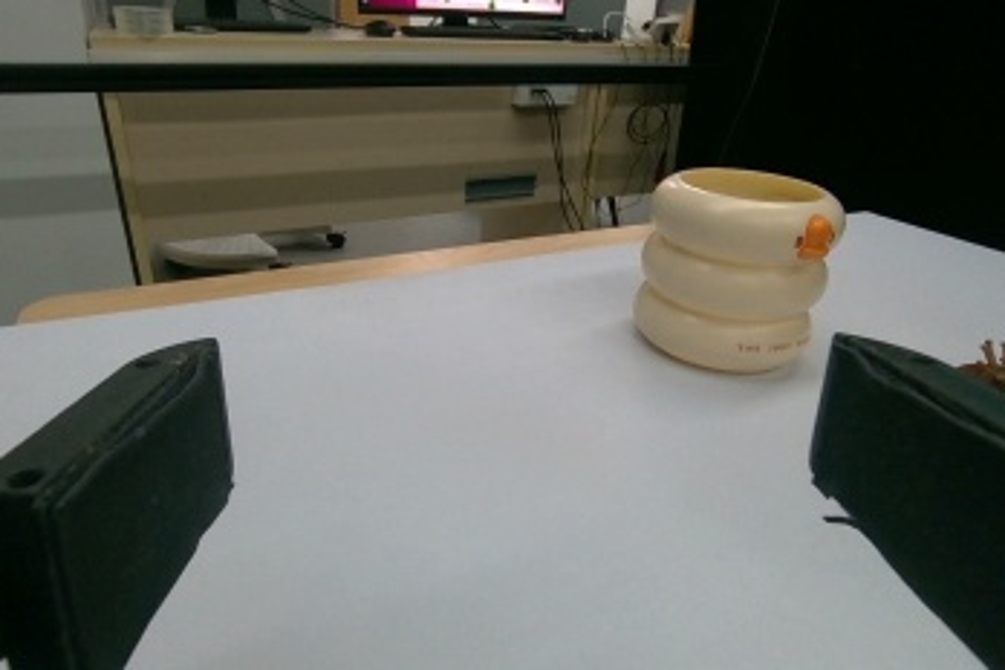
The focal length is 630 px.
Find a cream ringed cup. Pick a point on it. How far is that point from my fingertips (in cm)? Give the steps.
Where the fingertips would meet: pixel (507, 365), depth ≈ 11.4 cm
Cream ringed cup: pixel (740, 267), depth ≈ 33.0 cm
Ahead = object depth - fingertip depth = 33.0 - 11.4 = 21.6 cm
Right of the fingertips ≈ 14.1 cm
Down from the fingertips ≈ -3.7 cm
Distance = √(ahead² + right² + down²) = √(21.6² + 14.1² + (-3.7)²) = 26.1 cm
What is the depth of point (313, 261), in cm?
208.0
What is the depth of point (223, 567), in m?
0.222
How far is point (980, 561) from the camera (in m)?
0.065
